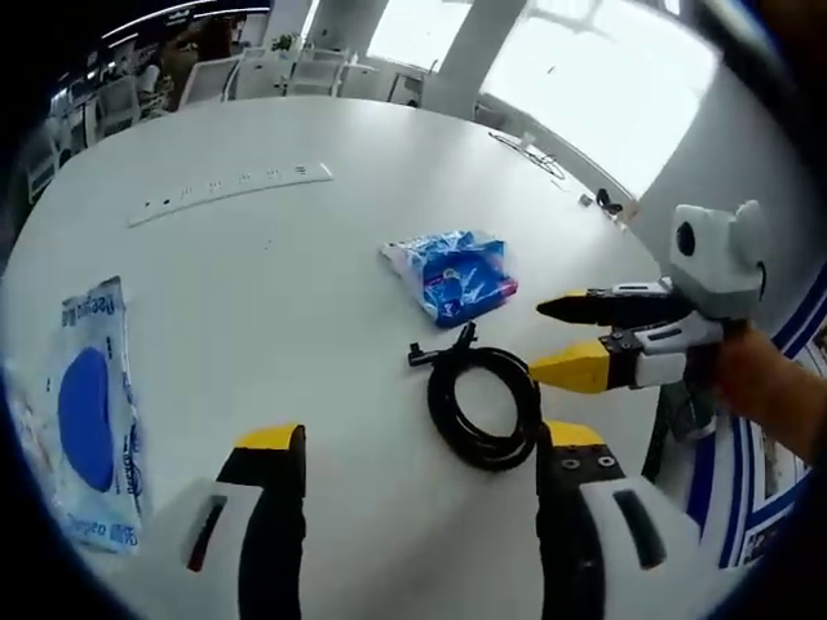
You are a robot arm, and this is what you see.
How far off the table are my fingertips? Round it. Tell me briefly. The drop is 6 cm.
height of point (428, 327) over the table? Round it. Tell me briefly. Its height is 0 cm.
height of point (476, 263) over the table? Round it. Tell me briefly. It's 2 cm up.
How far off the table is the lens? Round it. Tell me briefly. The camera is at 18 cm.
